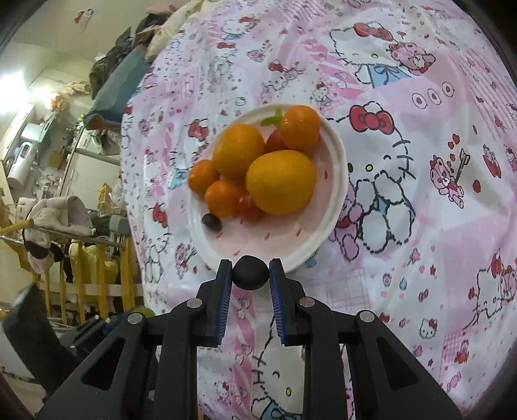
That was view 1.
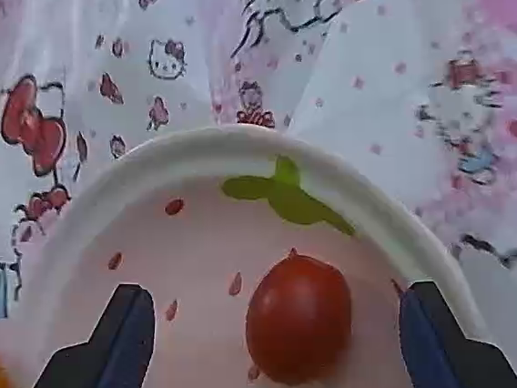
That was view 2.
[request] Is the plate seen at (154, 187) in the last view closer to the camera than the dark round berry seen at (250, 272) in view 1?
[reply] Nope
